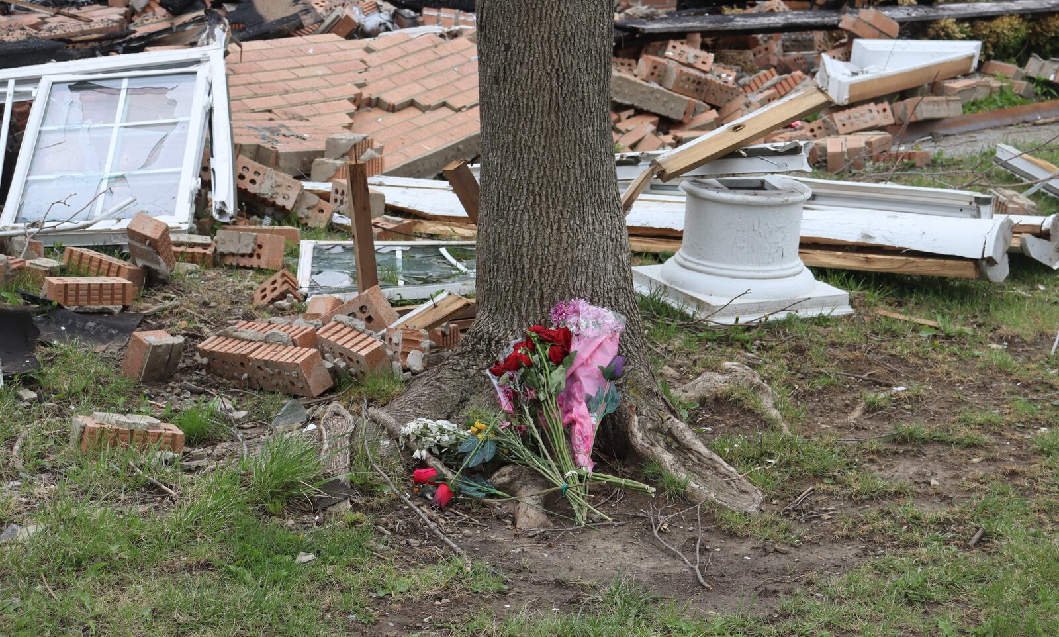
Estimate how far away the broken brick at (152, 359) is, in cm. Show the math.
Edges: (124, 355), (181, 355)
True size ~ 26.3 cm
Size in the image = 181 - 124 = 57 px
Focal length ~ 940 px
Depth = focal length * true size / size in the image = 940 * 26.3 / 57 = 433.7 cm
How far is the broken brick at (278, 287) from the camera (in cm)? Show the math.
Edges: (253, 295), (302, 295)
True size ~ 28.7 cm
Size in the image = 302 - 253 = 49 px
Depth = focal length * true size / size in the image = 940 * 28.7 / 49 = 550.6 cm
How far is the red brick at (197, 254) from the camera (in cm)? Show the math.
Edges: (175, 257), (215, 255)
True size ~ 26.6 cm
Size in the image = sqrt((215 - 175)**2 + (257 - 255)**2) = 40 px
Depth = focal length * true size / size in the image = 940 * 26.6 / 40 = 625.1 cm
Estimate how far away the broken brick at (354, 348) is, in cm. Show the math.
Edges: (316, 333), (391, 369)
True size ~ 39.0 cm
Size in the image = sqrt((391 - 316)**2 + (369 - 333)**2) = 83 px
Depth = focal length * true size / size in the image = 940 * 39.0 / 83 = 441.7 cm
